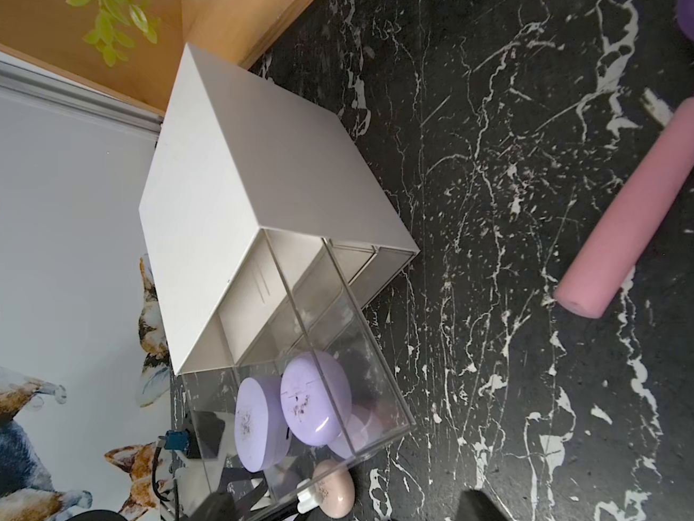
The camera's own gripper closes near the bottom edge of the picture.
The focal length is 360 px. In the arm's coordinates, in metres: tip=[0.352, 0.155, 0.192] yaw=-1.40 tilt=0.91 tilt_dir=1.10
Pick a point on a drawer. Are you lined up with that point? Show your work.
Drawer: at (261, 202)
Spot straight below the gripper: (557, 401)
Error right in the picture ≈ -0.127 m
Error up in the picture ≈ 0.112 m
Picture right, in the arm's axes = (cos(yaw), sin(yaw)) = (cos(-1.40), sin(-1.40)) = (0.170, -0.985)
Picture up, in the arm's axes = (-sin(yaw), cos(yaw)) = (0.985, 0.170)
Move = error right · picture right + error up · picture up = -0.127 · (0.170, -0.985) + 0.112 · (0.985, 0.170) = (0.089, 0.144) m
New position = tip + move = (0.352, 0.155) + (0.089, 0.144) = (0.441, 0.299) m
Distance to move = √(0.089² + 0.144²) = 0.169 m
Lined up (within 0.02 m)? 0.169 ≥ 0.02, so no
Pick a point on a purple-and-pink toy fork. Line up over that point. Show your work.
Purple-and-pink toy fork: at (643, 212)
Spot straight below the gripper: (557, 401)
Error right in the picture ≈ 0.045 m
Error up in the picture ≈ 0.095 m
Picture right, in the arm's axes = (cos(yaw), sin(yaw)) = (cos(-1.40), sin(-1.40)) = (0.170, -0.985)
Picture up, in the arm's axes = (-sin(yaw), cos(yaw)) = (0.985, 0.170)
Move = error right · picture right + error up · picture up = 0.045 · (0.170, -0.985) + 0.095 · (0.985, 0.170) = (0.101, -0.028) m
New position = tip + move = (0.352, 0.155) + (0.101, -0.028) = (0.453, 0.127) m
Distance to move = √(0.101² + (-0.028)²) = 0.105 m
Lined up already (within 0.02 m)? 0.105 ≥ 0.02, so no
